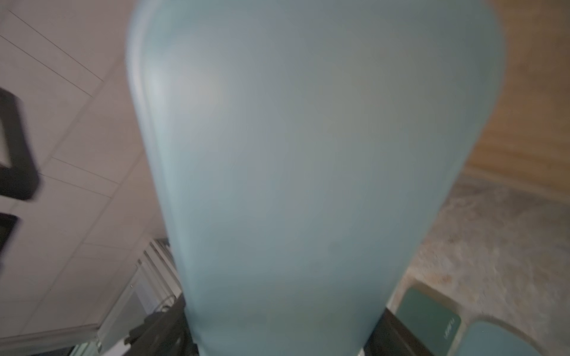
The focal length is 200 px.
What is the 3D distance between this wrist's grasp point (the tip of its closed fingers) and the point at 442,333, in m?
0.338

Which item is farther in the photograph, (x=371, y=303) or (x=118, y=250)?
(x=118, y=250)

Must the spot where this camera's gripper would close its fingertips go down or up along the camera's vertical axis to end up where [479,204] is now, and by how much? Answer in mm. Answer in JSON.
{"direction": "up", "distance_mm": 23}

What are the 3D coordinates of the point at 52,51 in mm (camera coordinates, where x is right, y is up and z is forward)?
(-403, 228, 359)

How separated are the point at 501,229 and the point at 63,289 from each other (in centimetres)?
95.2

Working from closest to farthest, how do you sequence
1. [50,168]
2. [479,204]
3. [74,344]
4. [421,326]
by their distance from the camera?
[421,326] → [479,204] → [50,168] → [74,344]

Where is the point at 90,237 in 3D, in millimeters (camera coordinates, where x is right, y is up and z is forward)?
(-488, -124, 521)

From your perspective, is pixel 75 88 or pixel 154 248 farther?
pixel 154 248

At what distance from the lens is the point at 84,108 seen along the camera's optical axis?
0.417 metres

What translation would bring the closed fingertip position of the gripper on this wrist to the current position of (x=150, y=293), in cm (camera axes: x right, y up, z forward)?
(-36.3, -23.3, 47.6)

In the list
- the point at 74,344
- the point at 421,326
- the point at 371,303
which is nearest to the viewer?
the point at 371,303

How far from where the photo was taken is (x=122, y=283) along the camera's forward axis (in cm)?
63.3

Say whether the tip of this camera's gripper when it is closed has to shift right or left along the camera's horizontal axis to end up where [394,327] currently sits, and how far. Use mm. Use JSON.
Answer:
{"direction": "right", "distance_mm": 42}

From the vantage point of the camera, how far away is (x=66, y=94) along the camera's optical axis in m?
0.391

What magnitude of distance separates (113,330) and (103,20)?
0.732 m

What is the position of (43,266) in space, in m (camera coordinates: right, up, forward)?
(-0.549, -0.174, 0.467)

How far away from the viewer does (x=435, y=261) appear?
1.102 feet

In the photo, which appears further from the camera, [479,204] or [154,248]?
[154,248]

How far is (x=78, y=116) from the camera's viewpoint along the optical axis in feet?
1.366

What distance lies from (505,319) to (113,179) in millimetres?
797

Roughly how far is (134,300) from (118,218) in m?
0.235

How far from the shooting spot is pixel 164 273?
1.887 ft

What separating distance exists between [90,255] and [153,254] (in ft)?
0.484

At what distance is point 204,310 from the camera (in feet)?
0.249

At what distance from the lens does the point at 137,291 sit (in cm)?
59.5

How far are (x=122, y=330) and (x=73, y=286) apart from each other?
0.570 ft

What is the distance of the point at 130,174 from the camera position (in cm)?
53.3
